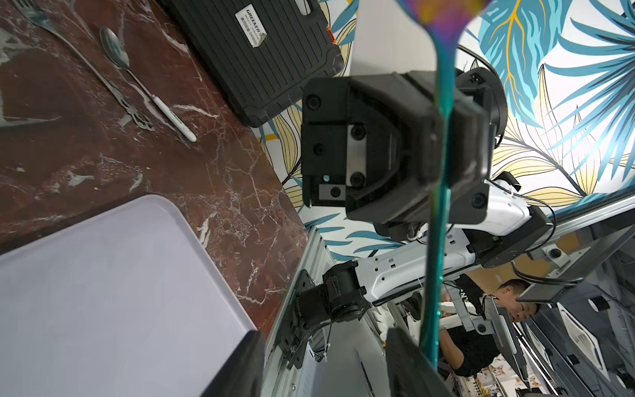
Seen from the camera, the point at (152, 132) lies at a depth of 14.9 in.
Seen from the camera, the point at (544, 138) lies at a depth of 24.5 in.
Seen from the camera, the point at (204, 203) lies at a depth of 16.5 in.
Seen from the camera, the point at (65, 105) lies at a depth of 11.2 in.
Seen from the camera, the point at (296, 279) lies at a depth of 23.0 in.
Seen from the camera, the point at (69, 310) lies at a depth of 8.7 in.
